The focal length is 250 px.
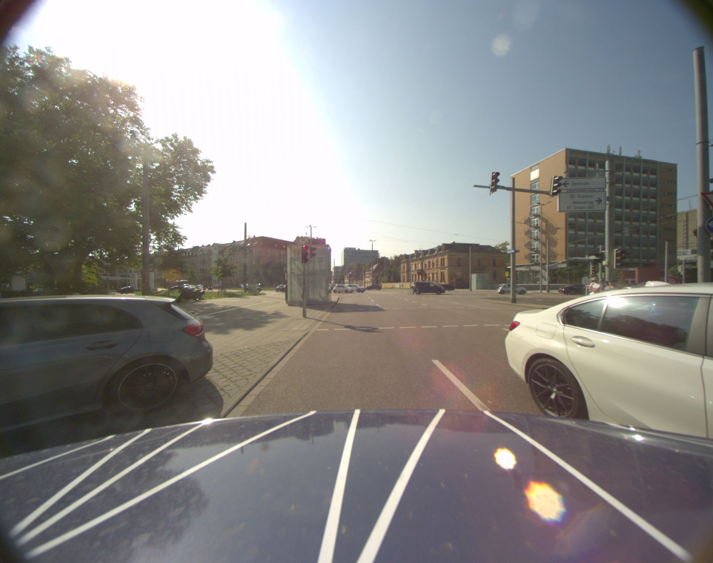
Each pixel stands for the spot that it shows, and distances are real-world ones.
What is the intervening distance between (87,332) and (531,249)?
3645 inches

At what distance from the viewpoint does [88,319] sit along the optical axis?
2.89 metres

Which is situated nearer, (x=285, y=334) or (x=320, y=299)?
(x=285, y=334)

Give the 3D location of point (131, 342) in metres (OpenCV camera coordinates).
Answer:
(-2.70, 0.69, 2.99)

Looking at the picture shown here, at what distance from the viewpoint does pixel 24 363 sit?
2.39 m

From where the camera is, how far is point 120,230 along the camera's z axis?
18.4 meters

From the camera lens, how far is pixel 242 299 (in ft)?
79.0

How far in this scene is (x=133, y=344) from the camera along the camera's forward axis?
2.96 m

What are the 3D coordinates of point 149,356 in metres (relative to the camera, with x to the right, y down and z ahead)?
(-2.47, 0.86, 2.97)

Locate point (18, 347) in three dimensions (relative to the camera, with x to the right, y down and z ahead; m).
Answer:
(-3.18, 0.59, 2.35)

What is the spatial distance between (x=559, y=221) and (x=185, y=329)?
294 feet

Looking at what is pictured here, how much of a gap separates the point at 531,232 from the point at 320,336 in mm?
88520

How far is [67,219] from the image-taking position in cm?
1552

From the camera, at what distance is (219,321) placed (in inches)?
447

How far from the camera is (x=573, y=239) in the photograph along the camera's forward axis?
225 feet

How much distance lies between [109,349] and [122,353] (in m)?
0.12

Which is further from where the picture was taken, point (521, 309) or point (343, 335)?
point (343, 335)

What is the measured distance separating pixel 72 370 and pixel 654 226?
391ft

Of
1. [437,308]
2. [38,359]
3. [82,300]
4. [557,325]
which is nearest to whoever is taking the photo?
[38,359]

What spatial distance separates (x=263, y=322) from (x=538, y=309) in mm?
10113

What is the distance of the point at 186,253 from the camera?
21.4m

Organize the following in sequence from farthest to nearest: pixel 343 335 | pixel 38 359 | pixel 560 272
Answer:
pixel 560 272 → pixel 343 335 → pixel 38 359

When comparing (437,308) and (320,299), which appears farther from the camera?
(320,299)
